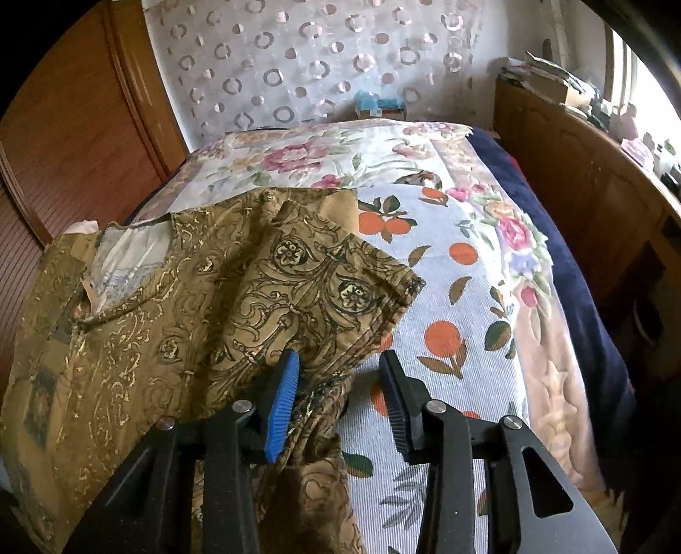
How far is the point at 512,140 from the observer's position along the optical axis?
4.121 ft

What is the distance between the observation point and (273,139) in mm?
1071

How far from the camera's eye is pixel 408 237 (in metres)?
0.21

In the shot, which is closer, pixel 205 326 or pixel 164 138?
pixel 205 326

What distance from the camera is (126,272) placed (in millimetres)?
249

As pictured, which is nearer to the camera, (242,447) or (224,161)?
(242,447)

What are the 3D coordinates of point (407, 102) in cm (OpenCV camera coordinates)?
(48.2, -132.2, 145.2)

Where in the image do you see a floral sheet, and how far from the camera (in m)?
(447, 273), 0.183 m

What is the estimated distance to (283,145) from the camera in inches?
39.58

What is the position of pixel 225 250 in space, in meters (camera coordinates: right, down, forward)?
(-0.097, -0.038, 0.215)

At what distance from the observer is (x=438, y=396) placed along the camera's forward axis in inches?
5.20

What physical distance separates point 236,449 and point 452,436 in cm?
5.9

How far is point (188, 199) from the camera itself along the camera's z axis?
81.0cm

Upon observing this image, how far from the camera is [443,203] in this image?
23.7cm

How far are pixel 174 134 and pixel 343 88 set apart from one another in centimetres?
132.0

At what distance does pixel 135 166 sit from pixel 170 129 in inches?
39.59

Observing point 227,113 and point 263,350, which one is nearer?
point 263,350

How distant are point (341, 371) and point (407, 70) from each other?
1953 mm
